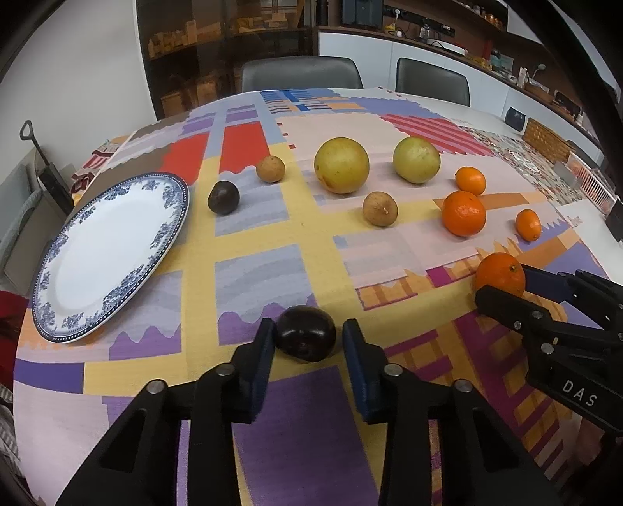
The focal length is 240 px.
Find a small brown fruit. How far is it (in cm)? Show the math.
Pixel: (379, 206)
Opposite edges: (380, 191), (380, 226)
Size in the image = 226 - 191 = 35 px
Physical size ≈ 2.6 cm
Depth = focal length × physical size / size in the image = 240 × 2.6 / 35 = 17.8 cm
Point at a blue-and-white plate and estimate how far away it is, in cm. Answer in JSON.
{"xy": [109, 248], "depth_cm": 16.8}
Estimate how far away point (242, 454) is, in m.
0.09
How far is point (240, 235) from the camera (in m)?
0.18
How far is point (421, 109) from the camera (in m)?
0.44
